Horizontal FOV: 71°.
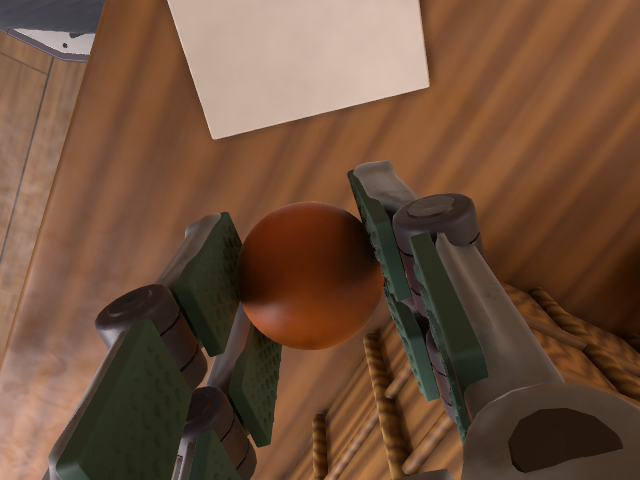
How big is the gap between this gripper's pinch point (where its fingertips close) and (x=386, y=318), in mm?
326

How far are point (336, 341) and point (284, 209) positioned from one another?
38mm

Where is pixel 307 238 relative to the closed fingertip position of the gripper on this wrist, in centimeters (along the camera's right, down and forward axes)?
(-0.1, -1.4, -1.8)

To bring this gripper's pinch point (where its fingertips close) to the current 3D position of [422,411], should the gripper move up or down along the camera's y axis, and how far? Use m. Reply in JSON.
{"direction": "down", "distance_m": 0.108}

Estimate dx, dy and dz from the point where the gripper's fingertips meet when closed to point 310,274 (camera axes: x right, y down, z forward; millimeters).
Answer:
(-1, -6, -21)

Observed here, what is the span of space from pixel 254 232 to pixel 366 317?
0.037 metres

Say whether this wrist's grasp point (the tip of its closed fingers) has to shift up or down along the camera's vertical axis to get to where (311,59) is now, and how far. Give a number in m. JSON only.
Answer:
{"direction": "up", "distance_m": 0.152}

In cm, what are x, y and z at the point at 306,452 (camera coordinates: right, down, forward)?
(-1.5, 23.1, 48.6)

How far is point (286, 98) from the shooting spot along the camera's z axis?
1.161 ft

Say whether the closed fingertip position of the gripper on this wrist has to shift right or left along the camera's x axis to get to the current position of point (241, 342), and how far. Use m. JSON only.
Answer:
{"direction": "left", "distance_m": 0.020}

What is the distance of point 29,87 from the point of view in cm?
107.3

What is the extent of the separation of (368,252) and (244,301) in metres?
0.035

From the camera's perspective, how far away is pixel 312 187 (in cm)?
38.7

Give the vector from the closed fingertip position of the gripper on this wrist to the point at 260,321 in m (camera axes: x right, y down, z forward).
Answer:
(-0.014, 0.007, -0.013)

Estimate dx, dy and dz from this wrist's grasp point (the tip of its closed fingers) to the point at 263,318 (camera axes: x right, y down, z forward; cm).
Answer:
(-1.3, 0.6, -1.4)

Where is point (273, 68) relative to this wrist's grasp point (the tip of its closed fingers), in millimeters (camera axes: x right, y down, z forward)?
(-34, -146, 217)

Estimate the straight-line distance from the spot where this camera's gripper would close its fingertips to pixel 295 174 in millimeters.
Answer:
264

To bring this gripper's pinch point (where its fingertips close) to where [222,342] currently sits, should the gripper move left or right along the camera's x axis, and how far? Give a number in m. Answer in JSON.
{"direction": "left", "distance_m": 0.021}

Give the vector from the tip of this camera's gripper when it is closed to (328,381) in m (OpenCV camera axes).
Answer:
(0.011, 0.134, 0.341)

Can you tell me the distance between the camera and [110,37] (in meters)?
0.336
